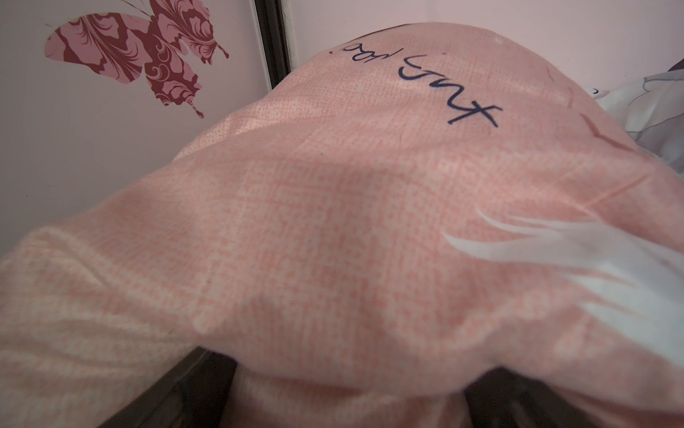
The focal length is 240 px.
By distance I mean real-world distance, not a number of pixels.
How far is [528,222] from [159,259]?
116mm

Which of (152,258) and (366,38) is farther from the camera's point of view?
(366,38)

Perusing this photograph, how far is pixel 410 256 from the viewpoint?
68 millimetres

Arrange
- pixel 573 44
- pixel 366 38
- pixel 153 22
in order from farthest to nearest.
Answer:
pixel 573 44 > pixel 153 22 > pixel 366 38

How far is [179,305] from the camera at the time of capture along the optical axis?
0.247 ft

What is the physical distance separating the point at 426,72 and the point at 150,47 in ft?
0.925

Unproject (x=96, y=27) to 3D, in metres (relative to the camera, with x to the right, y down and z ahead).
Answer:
(-0.211, -0.146, 0.204)

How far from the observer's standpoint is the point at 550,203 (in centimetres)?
7.3

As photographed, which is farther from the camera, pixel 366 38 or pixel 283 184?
pixel 366 38

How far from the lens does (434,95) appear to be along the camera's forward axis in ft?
0.386

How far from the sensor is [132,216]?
9.1cm

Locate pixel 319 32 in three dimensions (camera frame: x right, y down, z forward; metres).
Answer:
(-0.038, -0.280, 0.402)

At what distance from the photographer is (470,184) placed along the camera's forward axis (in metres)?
0.074

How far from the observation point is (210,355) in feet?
0.252

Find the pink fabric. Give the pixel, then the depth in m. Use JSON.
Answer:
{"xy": [332, 222], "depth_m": 0.074}

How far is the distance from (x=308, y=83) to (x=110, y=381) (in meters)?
0.154

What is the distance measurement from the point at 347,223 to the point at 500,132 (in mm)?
72

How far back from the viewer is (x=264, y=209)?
0.260ft
